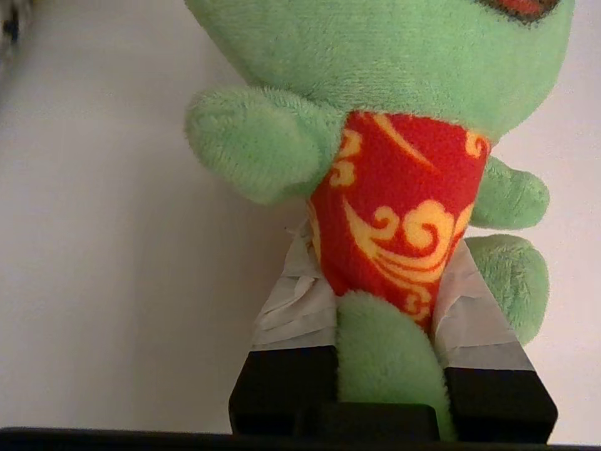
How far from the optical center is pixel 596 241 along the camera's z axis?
8.10 inches

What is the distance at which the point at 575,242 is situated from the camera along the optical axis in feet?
0.661

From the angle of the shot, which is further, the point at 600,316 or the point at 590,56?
the point at 590,56

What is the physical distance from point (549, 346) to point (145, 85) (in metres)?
0.235

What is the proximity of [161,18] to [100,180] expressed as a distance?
0.086 m

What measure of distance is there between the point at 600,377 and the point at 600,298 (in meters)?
0.040

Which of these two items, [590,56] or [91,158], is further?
[590,56]

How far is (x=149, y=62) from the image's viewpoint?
8.70 inches

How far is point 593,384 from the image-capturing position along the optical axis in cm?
16.6

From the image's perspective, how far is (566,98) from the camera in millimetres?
259

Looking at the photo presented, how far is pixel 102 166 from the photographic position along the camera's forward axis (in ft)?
0.704

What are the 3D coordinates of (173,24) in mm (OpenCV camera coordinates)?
(-62, -100, 208)

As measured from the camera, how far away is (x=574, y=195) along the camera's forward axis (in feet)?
0.716

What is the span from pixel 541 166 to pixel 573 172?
0.078 ft

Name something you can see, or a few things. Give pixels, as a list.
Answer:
- green plush toy (384,94)
- off-white shelf (71,251)

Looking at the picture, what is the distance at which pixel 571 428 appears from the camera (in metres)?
0.155

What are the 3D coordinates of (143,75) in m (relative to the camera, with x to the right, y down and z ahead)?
(-0.082, -0.079, 0.221)
